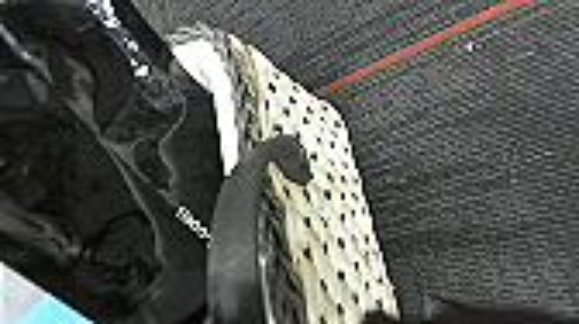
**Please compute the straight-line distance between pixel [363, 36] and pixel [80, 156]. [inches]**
10.3 inches

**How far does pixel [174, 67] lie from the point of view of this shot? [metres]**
0.172 metres

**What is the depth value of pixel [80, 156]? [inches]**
5.4 inches

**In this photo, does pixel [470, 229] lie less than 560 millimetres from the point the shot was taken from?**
yes

